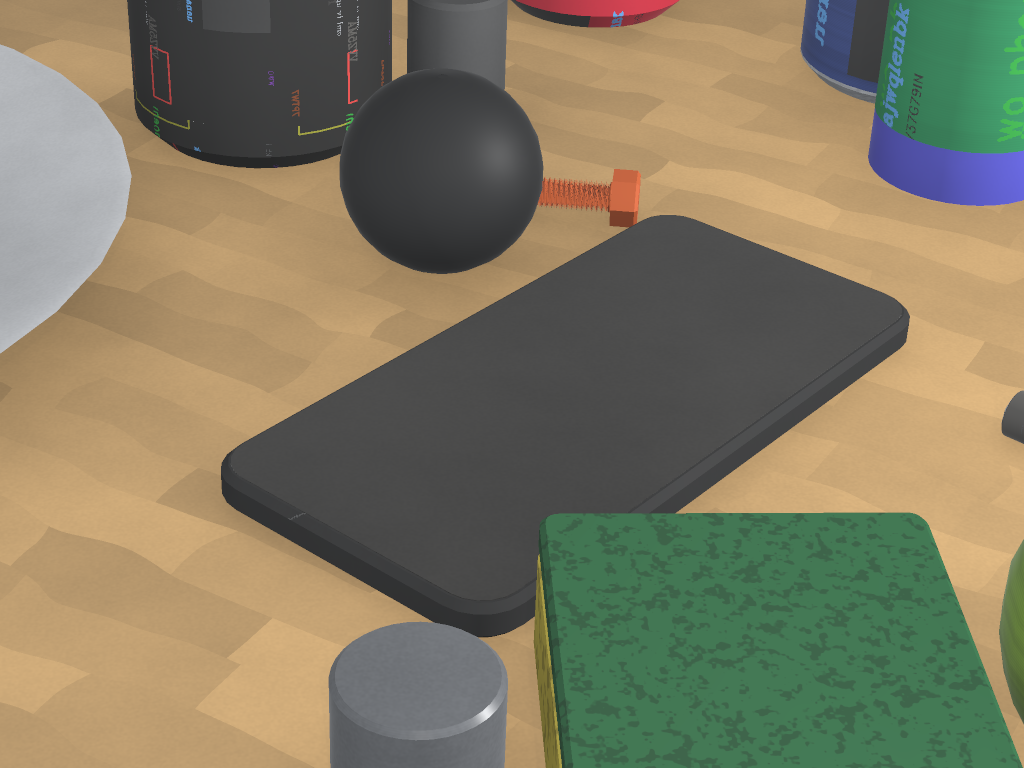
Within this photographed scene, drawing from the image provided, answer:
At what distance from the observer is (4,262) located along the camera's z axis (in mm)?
451

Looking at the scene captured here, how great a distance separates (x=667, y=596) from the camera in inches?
12.96

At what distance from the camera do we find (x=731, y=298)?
45.7cm

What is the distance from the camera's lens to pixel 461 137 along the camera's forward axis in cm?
44.9

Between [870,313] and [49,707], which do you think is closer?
[49,707]

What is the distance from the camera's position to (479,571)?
367mm

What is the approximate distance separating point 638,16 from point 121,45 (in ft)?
0.51

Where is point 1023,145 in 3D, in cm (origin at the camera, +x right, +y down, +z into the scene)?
(13.1, -6.1, 51.3)

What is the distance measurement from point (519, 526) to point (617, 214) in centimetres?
14.0

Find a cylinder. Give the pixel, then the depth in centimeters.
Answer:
[418,700], 31.5 centimeters

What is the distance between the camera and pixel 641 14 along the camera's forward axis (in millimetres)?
612

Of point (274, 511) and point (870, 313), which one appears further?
point (870, 313)

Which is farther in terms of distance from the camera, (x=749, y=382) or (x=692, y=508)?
(x=749, y=382)

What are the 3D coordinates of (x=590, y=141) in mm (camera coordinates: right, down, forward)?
(21, -66, 546)

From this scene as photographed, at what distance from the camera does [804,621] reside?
12.79 inches

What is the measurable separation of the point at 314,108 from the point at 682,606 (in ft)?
0.75

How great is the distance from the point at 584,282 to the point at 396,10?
0.19 metres

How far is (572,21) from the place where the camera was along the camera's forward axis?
61.3 centimetres
